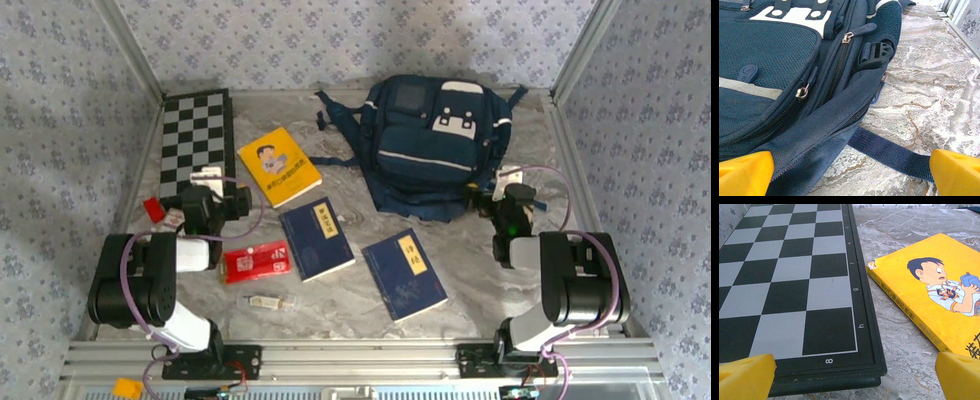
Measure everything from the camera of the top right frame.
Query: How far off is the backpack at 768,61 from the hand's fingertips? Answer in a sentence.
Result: The gap is 10.6 cm.
